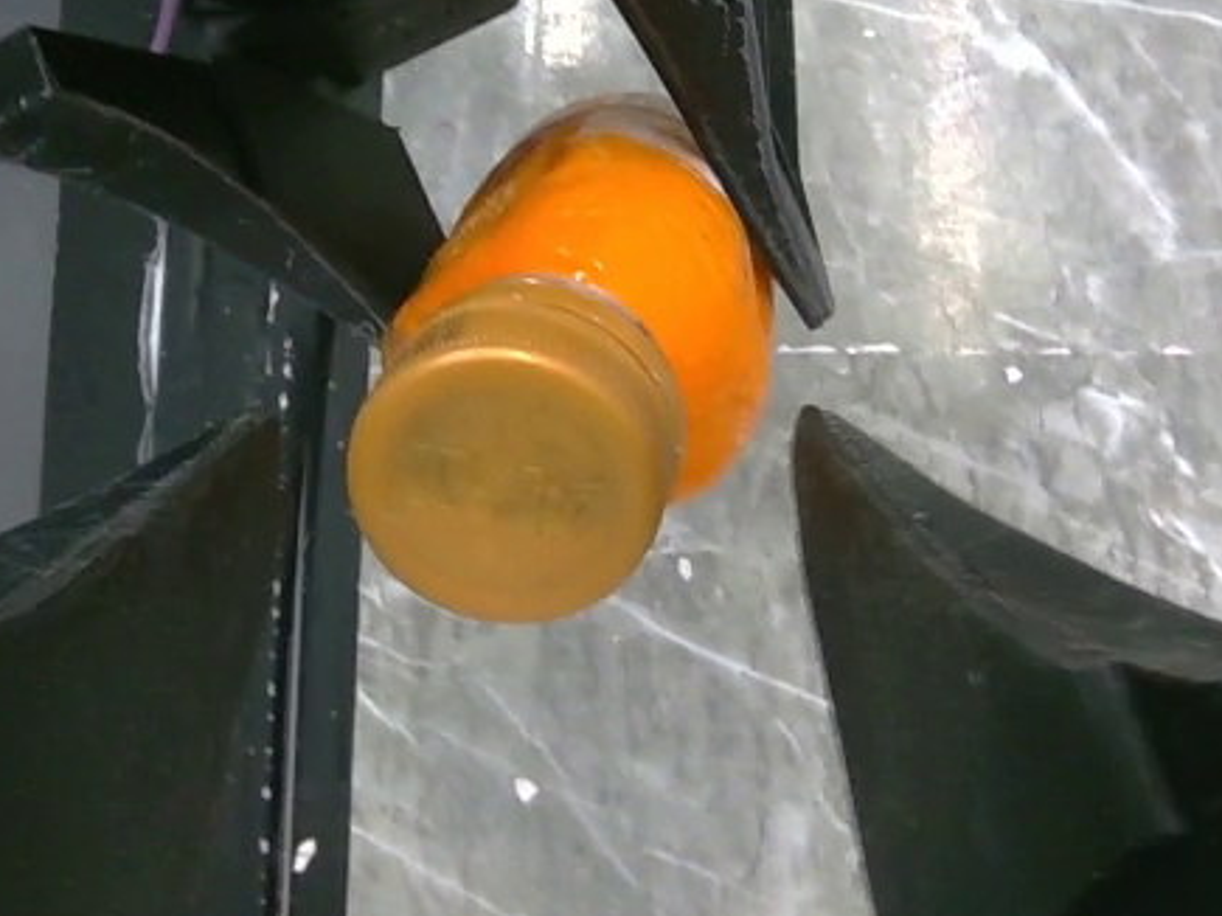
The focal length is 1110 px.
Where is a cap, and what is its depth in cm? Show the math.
Location: (518, 434)
Edges: (440, 602), (601, 296)
Apparent size = √((601 − 440)² + (602 − 296)²) = 346 px
Physical size ≈ 4.4 cm
Depth = focal length × physical size / apparent size = 1110 × 4.4 / 346 = 14.1 cm
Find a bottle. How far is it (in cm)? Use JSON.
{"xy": [574, 377], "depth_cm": 12.7}
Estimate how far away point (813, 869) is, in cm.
40.1
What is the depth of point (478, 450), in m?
0.131
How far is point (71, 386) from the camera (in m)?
0.490
